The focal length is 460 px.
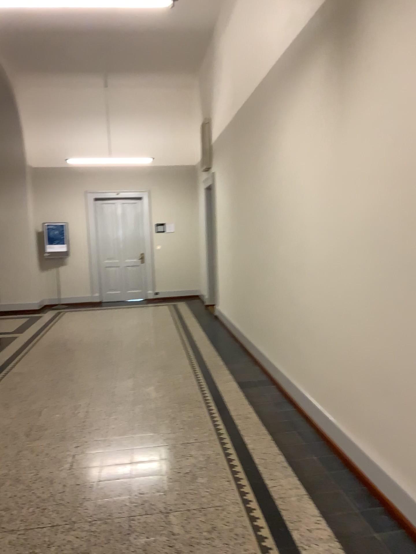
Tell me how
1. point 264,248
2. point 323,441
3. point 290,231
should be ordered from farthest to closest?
point 264,248, point 290,231, point 323,441

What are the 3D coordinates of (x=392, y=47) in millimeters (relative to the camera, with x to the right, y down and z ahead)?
(912, -1101, 2275)

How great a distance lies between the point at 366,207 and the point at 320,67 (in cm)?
119

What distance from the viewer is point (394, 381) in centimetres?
239

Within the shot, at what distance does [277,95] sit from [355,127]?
5.58 ft

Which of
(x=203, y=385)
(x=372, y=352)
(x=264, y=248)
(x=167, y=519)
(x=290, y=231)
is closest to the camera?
(x=167, y=519)

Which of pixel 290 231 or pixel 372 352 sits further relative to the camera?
pixel 290 231

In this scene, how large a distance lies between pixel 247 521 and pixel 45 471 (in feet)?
4.49

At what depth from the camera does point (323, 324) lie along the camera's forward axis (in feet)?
11.0

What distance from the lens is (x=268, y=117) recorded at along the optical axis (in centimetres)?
453

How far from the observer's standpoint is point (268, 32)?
425 cm

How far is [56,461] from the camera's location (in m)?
3.09

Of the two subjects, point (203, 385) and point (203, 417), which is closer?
point (203, 417)

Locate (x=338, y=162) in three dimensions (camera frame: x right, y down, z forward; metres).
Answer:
(0.84, -0.70, 2.95)

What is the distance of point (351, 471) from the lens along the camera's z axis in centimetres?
278

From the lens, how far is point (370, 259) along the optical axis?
2.59m

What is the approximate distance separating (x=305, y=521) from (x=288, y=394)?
5.75 ft

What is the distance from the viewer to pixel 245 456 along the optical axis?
3.06 meters

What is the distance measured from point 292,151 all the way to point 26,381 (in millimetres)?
3496

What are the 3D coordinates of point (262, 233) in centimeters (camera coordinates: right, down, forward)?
(60, -40, 500)

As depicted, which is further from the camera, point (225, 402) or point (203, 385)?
point (203, 385)

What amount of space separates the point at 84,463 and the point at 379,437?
186 cm

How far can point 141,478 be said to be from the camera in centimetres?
284
